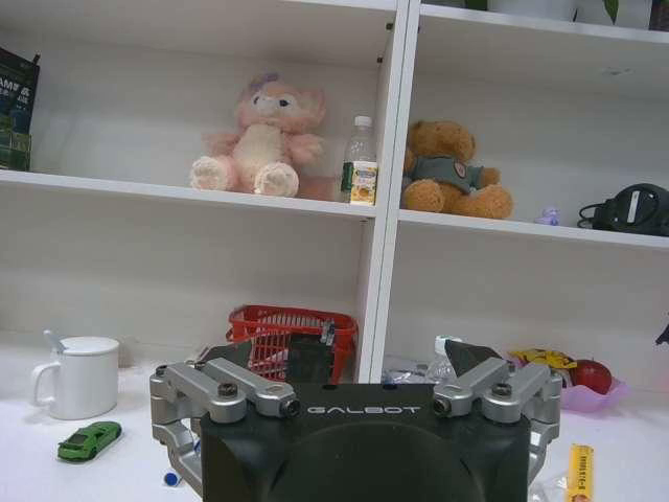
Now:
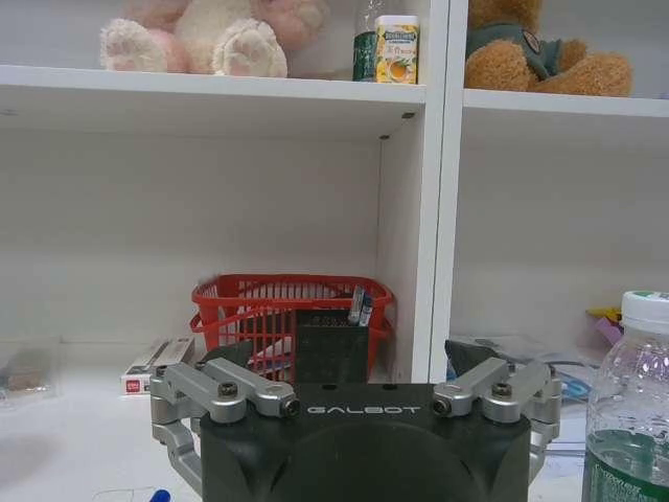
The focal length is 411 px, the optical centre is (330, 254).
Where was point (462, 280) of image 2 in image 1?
[416, 322]
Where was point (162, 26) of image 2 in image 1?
[225, 152]
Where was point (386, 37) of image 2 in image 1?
[357, 173]
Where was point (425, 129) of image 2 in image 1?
[375, 231]
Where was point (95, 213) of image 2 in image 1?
[166, 256]
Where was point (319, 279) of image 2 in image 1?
[313, 313]
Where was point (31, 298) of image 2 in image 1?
[118, 310]
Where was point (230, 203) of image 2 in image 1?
[257, 256]
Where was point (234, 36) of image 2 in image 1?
[268, 171]
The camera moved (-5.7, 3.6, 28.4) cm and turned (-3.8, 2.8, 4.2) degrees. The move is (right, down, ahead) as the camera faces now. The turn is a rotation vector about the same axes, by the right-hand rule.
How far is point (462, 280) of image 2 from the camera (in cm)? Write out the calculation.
In image 1: (416, 322)
Lens distortion: small
Without the rotation = (416, 322) rotated by (3.8, -2.8, -4.2) degrees = (398, 288)
Disparity in x = 398 - 462 = -64 px
Pixels from centre = 398 - 330 = 68 px
Depth = (focal length * move right - pixels from centre * move ahead) / disparity = (411 * (-5.7) - 68 * 28.4) / (-64) = (-2342.7 - 1931.2) / (-64) = -4273.9 / (-64) = 66.8 cm
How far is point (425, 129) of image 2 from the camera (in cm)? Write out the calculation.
In image 1: (375, 231)
Lens distortion: small
Without the rotation = (375, 231) rotated by (3.8, -2.8, -4.2) degrees = (352, 201)
Disparity in x = 352 - 425 = -73 px
Pixels from centre = 352 - 330 = 22 px
Depth = (focal length * move right - pixels from centre * move ahead) / disparity = (411 * (-5.7) - 22 * 28.4) / (-73) = (-2342.7 - 624.8) / (-73) = -2967.5 / (-73) = 40.7 cm
